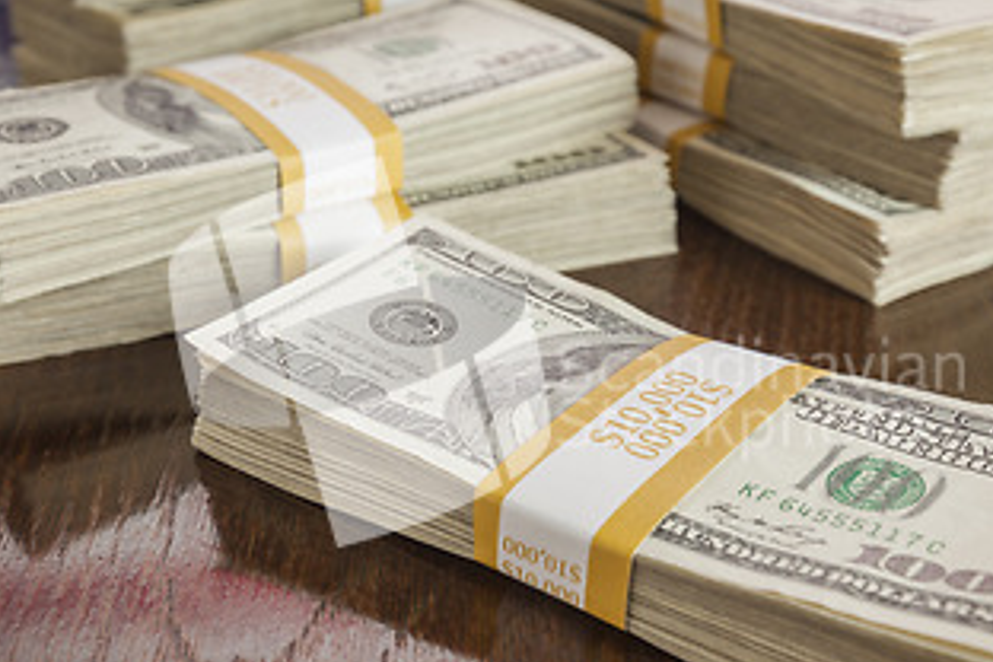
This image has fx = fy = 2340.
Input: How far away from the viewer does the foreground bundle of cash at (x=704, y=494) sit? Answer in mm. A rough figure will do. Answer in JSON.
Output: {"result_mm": 349}
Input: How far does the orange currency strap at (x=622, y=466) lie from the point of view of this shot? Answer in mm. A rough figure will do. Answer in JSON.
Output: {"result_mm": 354}
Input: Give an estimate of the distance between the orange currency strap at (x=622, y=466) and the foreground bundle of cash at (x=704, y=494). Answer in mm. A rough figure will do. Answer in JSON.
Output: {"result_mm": 14}
